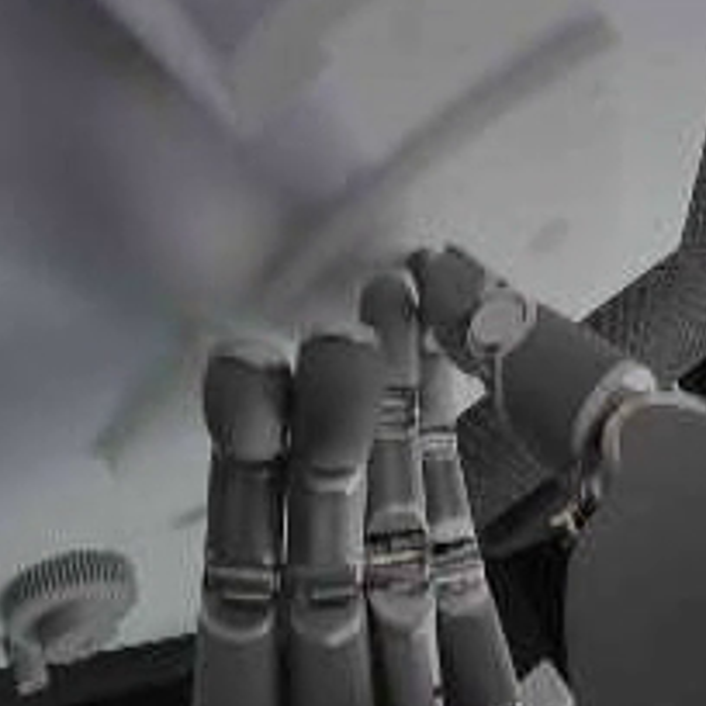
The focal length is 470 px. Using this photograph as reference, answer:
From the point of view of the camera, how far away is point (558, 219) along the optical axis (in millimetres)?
158

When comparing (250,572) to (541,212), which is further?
(541,212)

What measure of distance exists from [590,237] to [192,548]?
8.50 inches

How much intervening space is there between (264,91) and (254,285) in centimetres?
4.6

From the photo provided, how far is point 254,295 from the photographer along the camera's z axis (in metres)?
0.132

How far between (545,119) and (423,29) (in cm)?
4.6

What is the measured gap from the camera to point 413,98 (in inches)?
4.12

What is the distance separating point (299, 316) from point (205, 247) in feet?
0.122

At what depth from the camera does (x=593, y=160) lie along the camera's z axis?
140 millimetres

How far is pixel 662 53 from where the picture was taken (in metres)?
0.112

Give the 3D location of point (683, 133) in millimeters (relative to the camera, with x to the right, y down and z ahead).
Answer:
(120, -76, 144)

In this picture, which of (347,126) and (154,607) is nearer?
(347,126)

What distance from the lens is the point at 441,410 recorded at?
5.24 inches

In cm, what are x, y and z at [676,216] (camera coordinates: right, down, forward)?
(15.6, -6.3, 19.3)

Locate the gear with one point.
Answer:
(53, 603)

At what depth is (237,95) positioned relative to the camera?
91mm

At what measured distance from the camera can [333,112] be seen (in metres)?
0.101

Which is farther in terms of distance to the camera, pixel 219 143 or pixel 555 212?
pixel 555 212
